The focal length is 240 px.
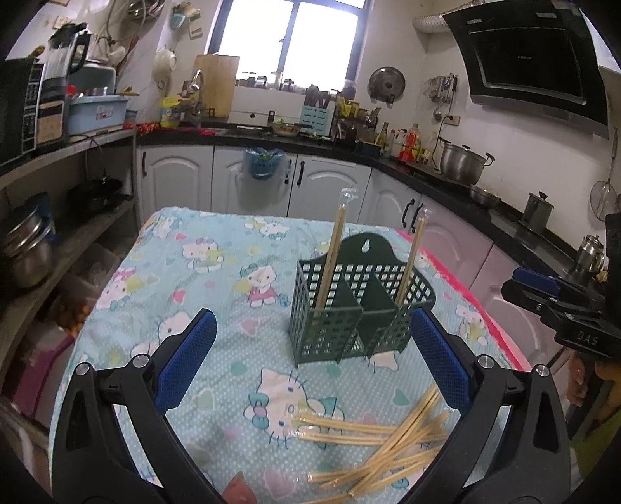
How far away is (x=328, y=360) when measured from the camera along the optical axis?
300mm

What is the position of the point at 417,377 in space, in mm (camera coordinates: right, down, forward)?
(157, 191, 286)

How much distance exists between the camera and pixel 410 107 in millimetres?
1537

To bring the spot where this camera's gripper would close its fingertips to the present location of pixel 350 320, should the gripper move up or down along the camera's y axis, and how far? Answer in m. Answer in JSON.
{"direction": "down", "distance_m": 0.048}

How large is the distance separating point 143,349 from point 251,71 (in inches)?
70.01

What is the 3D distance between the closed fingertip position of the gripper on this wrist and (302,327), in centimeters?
13.6

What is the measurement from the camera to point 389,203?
107.8 cm

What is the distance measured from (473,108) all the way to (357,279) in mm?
1503

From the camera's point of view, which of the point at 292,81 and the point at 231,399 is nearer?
the point at 231,399

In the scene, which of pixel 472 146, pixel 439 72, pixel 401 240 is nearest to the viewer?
pixel 401 240

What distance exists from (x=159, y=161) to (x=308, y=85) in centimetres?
115.4

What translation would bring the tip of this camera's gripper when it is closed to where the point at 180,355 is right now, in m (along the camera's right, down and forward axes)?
(-0.047, 0.005, -0.058)

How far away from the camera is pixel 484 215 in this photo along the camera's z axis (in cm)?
59.6

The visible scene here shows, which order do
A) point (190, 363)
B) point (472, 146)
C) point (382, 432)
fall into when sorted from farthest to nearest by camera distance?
point (472, 146) → point (382, 432) → point (190, 363)

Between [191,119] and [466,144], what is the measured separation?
171.1cm

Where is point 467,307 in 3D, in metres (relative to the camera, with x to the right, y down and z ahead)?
(0.356, 0.136, 0.443)

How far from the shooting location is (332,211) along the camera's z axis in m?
1.300

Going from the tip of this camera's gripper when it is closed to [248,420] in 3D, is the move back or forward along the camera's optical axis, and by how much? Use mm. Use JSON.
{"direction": "forward", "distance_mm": 72}

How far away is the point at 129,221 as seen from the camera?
3.369ft

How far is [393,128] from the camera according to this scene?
1.570 m

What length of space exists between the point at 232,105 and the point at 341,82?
32.21 inches

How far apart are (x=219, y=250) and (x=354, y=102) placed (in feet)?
4.863

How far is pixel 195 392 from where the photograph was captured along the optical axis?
21.4 cm

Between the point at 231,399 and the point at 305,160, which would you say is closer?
the point at 231,399

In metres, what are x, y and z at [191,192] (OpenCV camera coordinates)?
(-0.601, -0.276, 1.088)

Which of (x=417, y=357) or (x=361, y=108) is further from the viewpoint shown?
(x=361, y=108)

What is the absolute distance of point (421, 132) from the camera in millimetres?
1484
